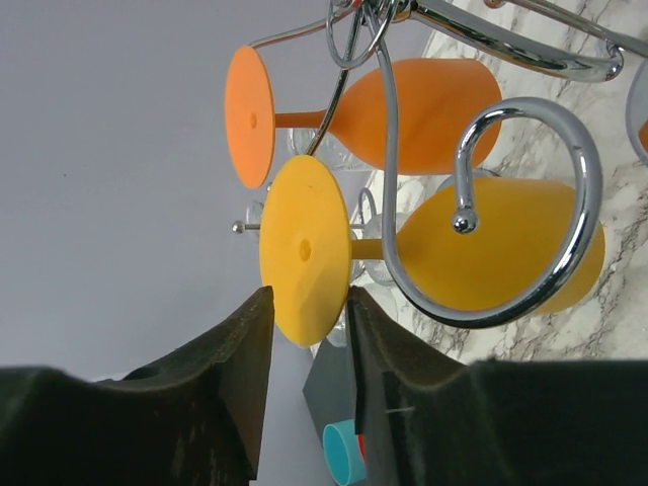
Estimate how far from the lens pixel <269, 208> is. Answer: 6.9 in
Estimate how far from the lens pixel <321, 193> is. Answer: 5.5 in
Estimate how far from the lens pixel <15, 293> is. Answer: 26.8 in
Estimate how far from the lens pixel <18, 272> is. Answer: 25.7 in
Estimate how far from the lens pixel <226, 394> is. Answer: 3.1 in
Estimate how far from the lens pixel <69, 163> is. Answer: 21.7 in
